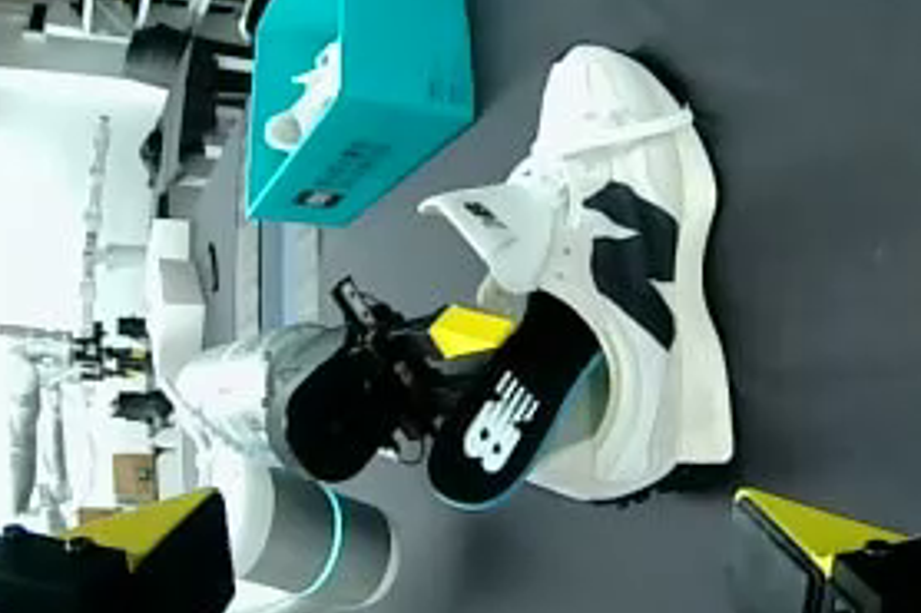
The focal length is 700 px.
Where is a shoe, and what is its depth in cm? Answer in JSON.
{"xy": [597, 230], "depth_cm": 38.2}
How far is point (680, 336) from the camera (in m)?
0.38
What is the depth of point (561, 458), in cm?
35.4
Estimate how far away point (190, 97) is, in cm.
355.9
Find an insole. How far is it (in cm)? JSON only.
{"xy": [501, 425], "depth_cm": 33.0}
